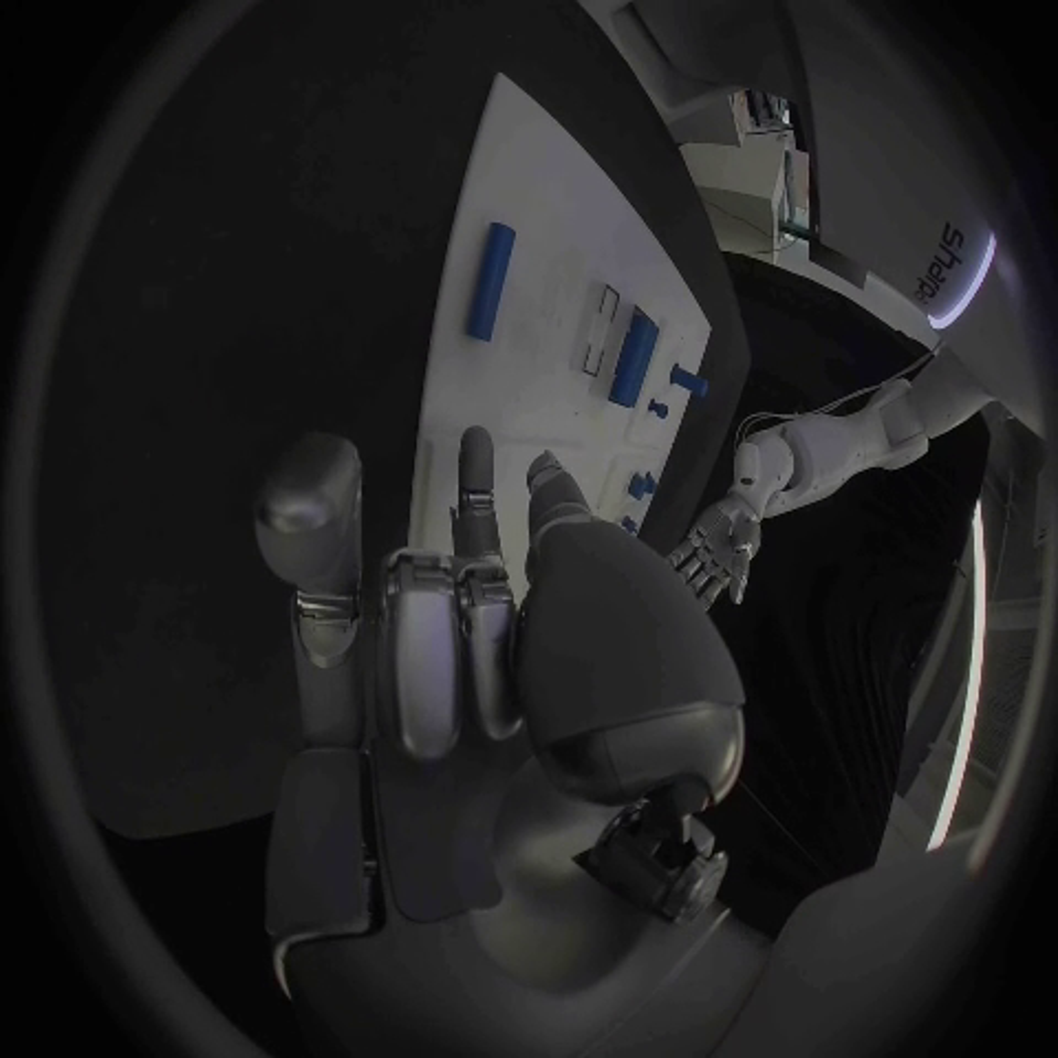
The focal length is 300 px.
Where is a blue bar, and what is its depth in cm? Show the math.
Pixel: (501, 241)
Endpoints: (476, 339), (503, 225)
Span in pixels = sqrt((503 - 476)^2 + (339 - 225)^2) = 117 px
True span: about 5.2 cm
Depth = focal length * true span / span in pixels = 300 * 5.2 / 117 = 13.3 cm
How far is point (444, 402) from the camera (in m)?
0.162
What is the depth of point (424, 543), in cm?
18.3
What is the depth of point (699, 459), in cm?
53.9
